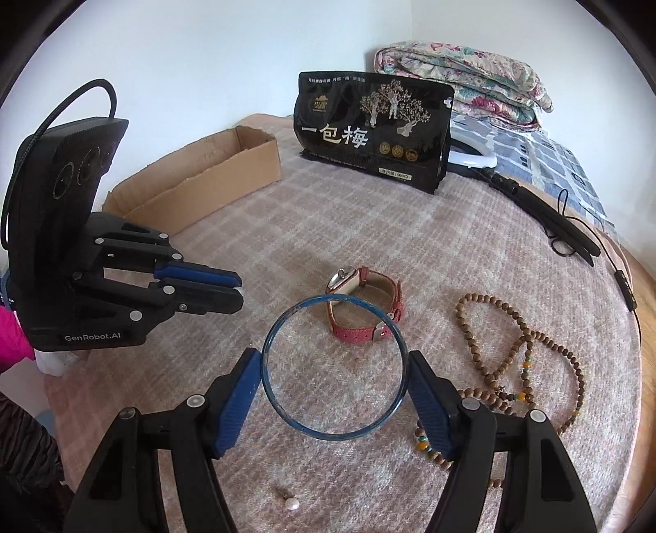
As for the surface at [381, 395] and the surface at [378, 266], the farther away is the surface at [378, 266].
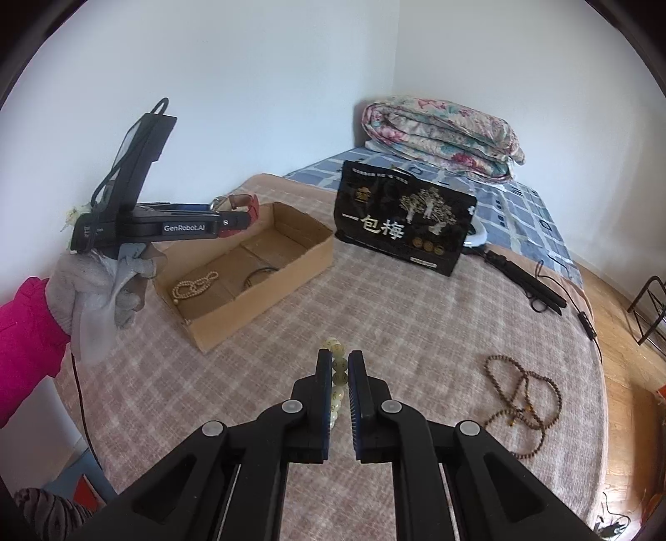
As for the surface at [209, 200] and the surface at [118, 268], the farther away is the surface at [209, 200].
